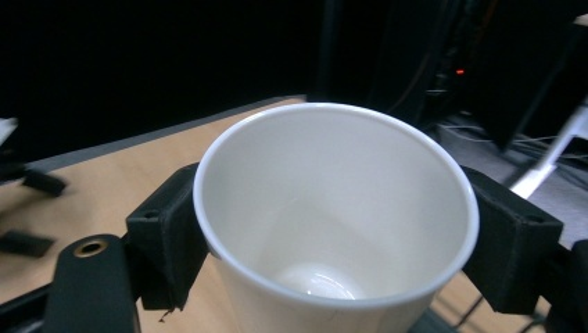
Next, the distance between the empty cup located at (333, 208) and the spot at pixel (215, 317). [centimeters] About 20.1 centimetres.
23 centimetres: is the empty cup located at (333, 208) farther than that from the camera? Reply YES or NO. NO.
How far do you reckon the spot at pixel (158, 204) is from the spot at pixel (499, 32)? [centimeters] About 207.3 centimetres.
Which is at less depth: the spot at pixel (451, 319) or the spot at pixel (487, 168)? The spot at pixel (451, 319).
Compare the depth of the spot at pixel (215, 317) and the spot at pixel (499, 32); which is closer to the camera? The spot at pixel (215, 317).
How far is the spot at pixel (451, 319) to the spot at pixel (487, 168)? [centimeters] About 152.4 centimetres.
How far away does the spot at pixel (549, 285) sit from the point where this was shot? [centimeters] About 6.5 centimetres.
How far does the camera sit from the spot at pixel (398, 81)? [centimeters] About 142.4 centimetres.
